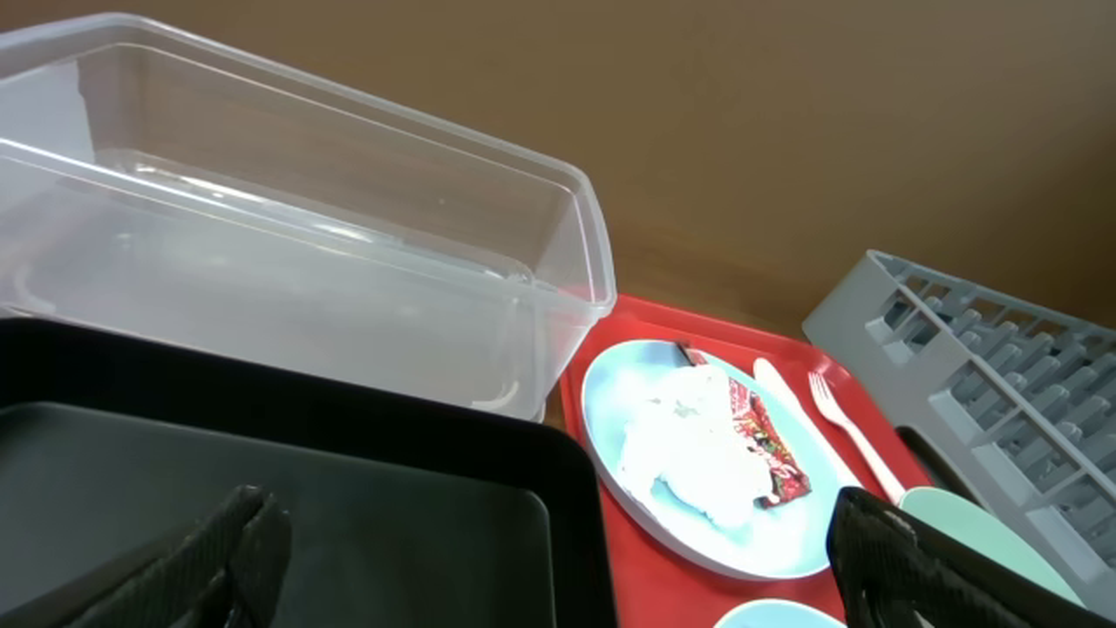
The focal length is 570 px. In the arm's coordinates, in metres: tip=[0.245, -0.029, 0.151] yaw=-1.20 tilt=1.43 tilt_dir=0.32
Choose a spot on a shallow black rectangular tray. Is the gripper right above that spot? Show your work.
Shallow black rectangular tray: at (351, 508)
Where the gripper would land: below the image
Error right in the image ≈ -0.040 m
Error up in the image ≈ 0.101 m
Image right, in the arm's axes = (cos(yaw), sin(yaw)) = (cos(-1.20), sin(-1.20)) = (0.362, -0.932)
Image up, in the arm's axes = (-sin(yaw), cos(yaw)) = (0.932, 0.362)
Move = error right · image right + error up · image up = -0.040 · (0.362, -0.932) + 0.101 · (0.932, 0.362) = (0.080, 0.074) m
Goal = tip + move = (0.245, -0.029) + (0.080, 0.074) = (0.325, 0.045) m
Distance to move = √(0.080² + 0.074²) = 0.109 m
Lined up (within 0.02 m)? 0.109 ≥ 0.02, so no
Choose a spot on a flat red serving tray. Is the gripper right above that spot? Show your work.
Flat red serving tray: at (698, 323)
Where the gripper would land: below the image
Error right in the image ≈ 0.185 m
Error up in the image ≈ 0.346 m
Image right, in the arm's axes = (cos(yaw), sin(yaw)) = (cos(-1.20), sin(-1.20)) = (0.362, -0.932)
Image up, in the arm's axes = (-sin(yaw), cos(yaw)) = (0.932, 0.362)
Move = error right · image right + error up · image up = 0.185 · (0.362, -0.932) + 0.346 · (0.932, 0.362) = (0.389, -0.047) m
Goal = tip + move = (0.245, -0.029) + (0.389, -0.047) = (0.634, -0.076) m
Distance to move = √(0.389² + (-0.047)²) = 0.392 m
Lined up (within 0.02 m)? 0.392 ≥ 0.02, so no
